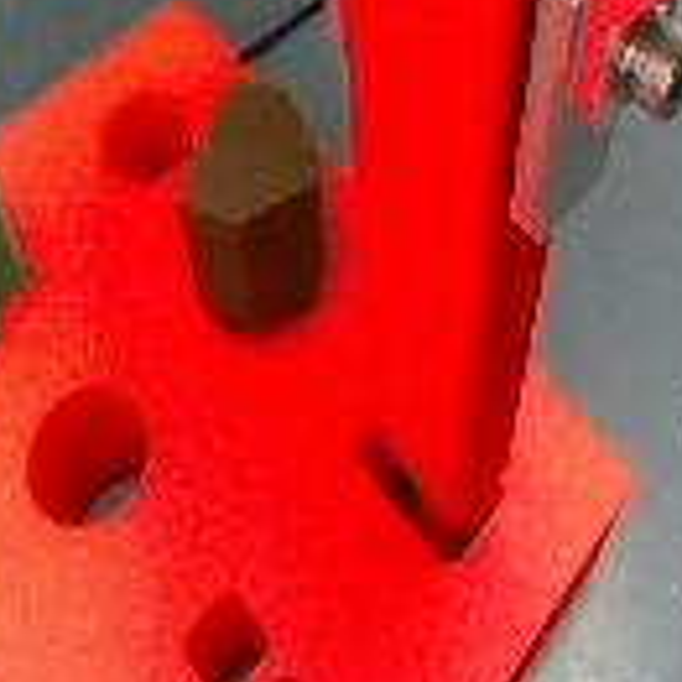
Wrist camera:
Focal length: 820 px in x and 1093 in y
### distance from camera to the board near [408, 653]?
(A) 22.9 cm (B) 13.9 cm
(A) 22.9 cm

### Which one is farther, camera-wise: pixel [679, 668] or the post near [434, 158]?
(A) pixel [679, 668] (B) the post near [434, 158]
(A) pixel [679, 668]

### I want to know how far pixel [590, 585] is from the camera.
(A) 191.3 cm (B) 28.4 cm (C) 53.7 cm (D) 101.3 cm
(B) 28.4 cm

### How far does pixel [471, 111] lie from the point of view of this shot?
(A) 13.1 cm (B) 6.0 cm
(A) 13.1 cm

### Estimate depth: pixel [163, 549].
(A) 110.2 cm (B) 40.1 cm (C) 66.5 cm (D) 24.2 cm
(D) 24.2 cm

### Please compare pixel [429, 122] and pixel [439, 419] and say which is nearer to the camera.
(A) pixel [439, 419] (B) pixel [429, 122]
(B) pixel [429, 122]

### How far from the camera would you say pixel [559, 33] is?
(A) 6.3 cm (B) 17.7 cm (C) 10.5 cm
(C) 10.5 cm

